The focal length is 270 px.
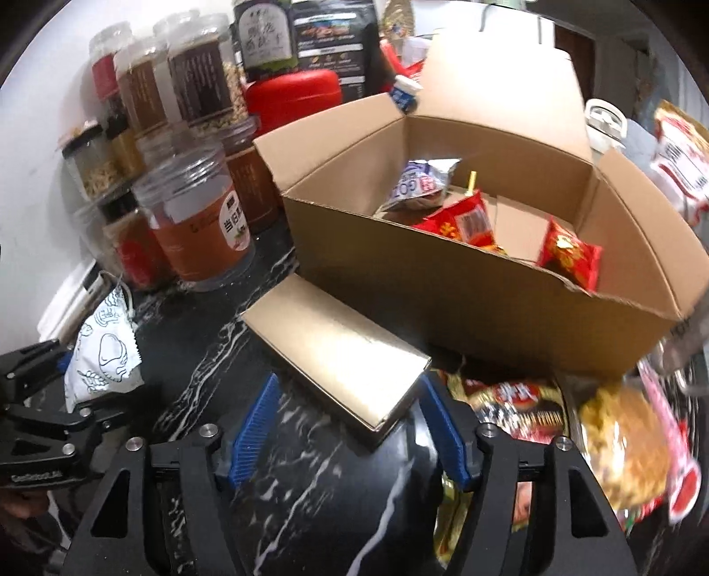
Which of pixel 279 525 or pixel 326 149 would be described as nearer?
pixel 279 525

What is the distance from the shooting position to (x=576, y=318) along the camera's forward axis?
0.090 meters

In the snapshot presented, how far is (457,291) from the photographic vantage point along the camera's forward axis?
0.119 meters

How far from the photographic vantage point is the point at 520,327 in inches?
4.50

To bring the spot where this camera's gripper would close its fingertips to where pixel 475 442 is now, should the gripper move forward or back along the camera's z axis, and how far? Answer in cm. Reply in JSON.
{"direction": "back", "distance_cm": 6.1}

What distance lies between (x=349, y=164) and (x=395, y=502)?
0.224 m

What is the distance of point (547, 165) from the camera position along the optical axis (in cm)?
21.6

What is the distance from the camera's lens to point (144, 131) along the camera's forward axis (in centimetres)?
16.3

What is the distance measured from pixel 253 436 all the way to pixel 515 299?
11.7 centimetres

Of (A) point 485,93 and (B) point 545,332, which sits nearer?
(B) point 545,332

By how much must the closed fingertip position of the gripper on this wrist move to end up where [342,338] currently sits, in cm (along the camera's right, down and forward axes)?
(-0.4, -1.9, 0.3)

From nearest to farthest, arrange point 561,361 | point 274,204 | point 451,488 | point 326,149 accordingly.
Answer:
point 451,488 → point 561,361 → point 326,149 → point 274,204

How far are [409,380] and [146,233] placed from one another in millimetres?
242

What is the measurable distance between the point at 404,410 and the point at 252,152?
0.797 feet

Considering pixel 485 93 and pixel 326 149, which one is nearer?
pixel 326 149

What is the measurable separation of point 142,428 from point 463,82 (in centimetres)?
47.9

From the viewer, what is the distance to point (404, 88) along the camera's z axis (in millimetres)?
236

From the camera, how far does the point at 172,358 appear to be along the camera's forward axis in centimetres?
17.7

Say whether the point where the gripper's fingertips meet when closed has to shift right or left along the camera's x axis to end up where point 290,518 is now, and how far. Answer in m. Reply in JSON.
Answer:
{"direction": "left", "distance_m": 0.031}

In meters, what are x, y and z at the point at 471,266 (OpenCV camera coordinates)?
(0.050, -0.015, 0.103)

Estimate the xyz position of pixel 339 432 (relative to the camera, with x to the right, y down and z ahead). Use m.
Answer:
(-0.005, 0.071, 0.137)

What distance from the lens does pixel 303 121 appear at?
6.05 inches

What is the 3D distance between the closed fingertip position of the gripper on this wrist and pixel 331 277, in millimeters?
65

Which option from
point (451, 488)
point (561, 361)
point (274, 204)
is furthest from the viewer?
point (274, 204)

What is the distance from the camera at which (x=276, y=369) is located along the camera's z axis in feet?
0.545

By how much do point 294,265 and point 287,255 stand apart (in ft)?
0.055

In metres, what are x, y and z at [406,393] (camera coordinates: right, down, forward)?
(0.025, 0.039, 0.111)
